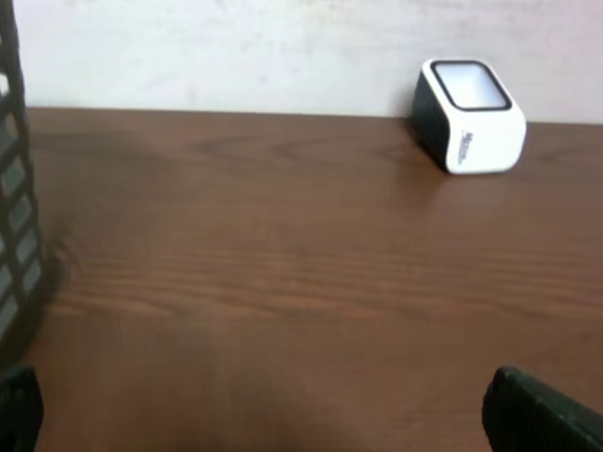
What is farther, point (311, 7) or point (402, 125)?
point (402, 125)

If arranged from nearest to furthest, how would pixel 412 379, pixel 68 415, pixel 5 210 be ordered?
pixel 5 210
pixel 68 415
pixel 412 379

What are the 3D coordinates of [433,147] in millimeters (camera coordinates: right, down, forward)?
(144, -87, 531)

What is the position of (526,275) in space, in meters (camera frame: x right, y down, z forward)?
(0.177, 0.040, 0.387)

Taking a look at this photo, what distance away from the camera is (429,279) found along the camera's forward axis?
0.371m

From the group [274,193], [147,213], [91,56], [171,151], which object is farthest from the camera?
[91,56]

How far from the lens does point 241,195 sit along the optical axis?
0.440m

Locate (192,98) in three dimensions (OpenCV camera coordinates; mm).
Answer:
(-140, -161, 583)

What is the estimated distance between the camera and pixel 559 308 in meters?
0.359

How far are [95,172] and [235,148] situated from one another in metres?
0.150

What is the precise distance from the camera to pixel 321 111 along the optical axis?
61.3 cm

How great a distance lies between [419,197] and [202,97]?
0.299m

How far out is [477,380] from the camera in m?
0.298

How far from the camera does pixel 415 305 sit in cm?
34.6

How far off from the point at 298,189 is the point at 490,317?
0.674 ft

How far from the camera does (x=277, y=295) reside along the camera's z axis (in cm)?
33.9

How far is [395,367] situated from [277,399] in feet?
0.258

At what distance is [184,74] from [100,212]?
0.244m

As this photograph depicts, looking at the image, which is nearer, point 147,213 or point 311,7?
point 147,213

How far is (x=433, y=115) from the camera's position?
517 mm

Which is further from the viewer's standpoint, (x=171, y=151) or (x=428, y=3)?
(x=428, y=3)

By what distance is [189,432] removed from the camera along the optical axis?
248mm

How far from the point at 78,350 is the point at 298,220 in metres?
0.209
